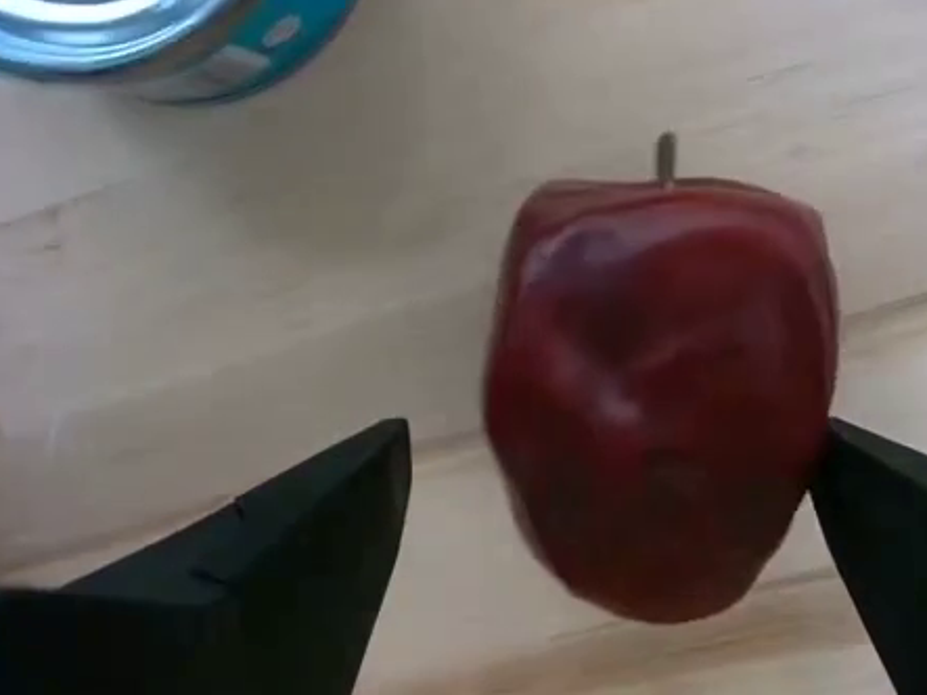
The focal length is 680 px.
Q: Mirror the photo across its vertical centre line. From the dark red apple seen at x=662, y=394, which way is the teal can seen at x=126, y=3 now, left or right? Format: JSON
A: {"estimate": "right"}
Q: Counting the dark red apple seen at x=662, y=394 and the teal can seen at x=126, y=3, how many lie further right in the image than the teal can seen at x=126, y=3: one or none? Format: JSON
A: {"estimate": "one"}
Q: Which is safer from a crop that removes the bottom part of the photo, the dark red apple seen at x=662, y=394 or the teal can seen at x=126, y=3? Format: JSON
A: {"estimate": "the teal can"}
